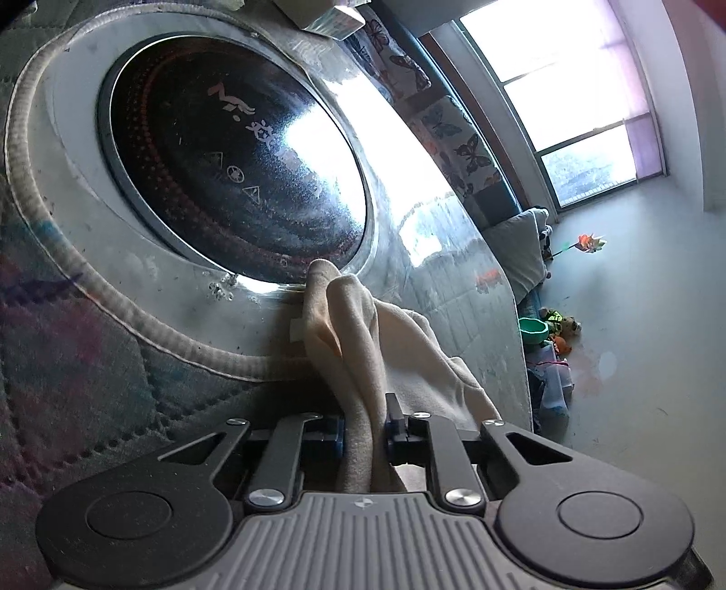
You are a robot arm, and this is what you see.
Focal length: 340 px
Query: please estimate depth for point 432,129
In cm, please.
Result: 155.4
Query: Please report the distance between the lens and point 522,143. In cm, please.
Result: 220.6
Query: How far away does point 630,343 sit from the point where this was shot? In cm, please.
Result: 169.9
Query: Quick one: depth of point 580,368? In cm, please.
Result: 189.6
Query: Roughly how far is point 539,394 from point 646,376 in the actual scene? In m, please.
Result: 0.820
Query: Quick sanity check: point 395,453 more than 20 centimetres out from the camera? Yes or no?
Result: no
